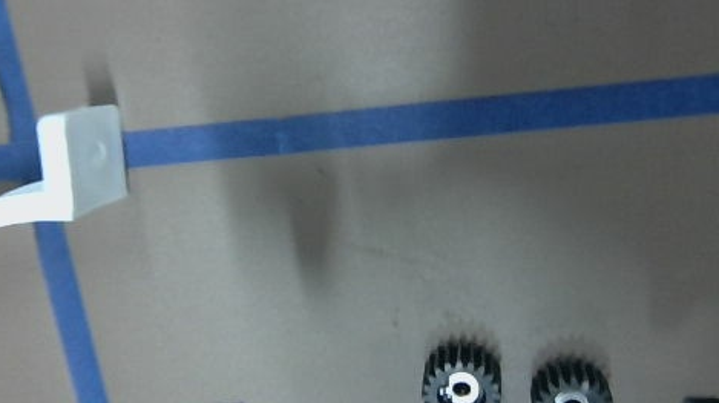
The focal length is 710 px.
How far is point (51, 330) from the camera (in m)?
0.219
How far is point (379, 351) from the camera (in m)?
0.214
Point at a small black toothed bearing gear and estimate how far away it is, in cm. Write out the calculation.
Pixel: (463, 380)
Edge pixels: (422, 384), (500, 384)
Size in the image = 500 - 422 = 78 px
Actual size ~ 2.3 cm
Depth = focal length * actual size / size in the image = 710 * 2.3 / 78 = 20.9 cm
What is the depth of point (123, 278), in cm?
21.2
